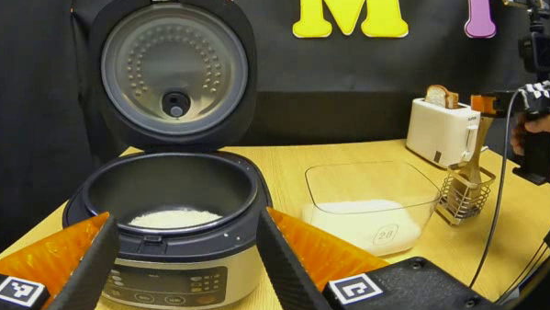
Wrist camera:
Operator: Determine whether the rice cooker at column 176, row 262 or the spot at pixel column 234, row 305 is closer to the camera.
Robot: The rice cooker at column 176, row 262 is in front.
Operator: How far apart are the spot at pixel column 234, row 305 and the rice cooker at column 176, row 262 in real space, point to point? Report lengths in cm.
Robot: The distance is about 13.7 centimeters.
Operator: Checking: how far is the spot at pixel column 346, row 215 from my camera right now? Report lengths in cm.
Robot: The spot at pixel column 346, row 215 sits about 31.8 centimeters away.
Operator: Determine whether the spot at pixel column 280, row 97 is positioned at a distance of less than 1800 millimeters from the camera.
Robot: yes
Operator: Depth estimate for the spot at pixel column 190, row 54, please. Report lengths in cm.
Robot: It's roughly 31.9 centimeters from the lens.
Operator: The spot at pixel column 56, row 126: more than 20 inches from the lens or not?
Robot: yes
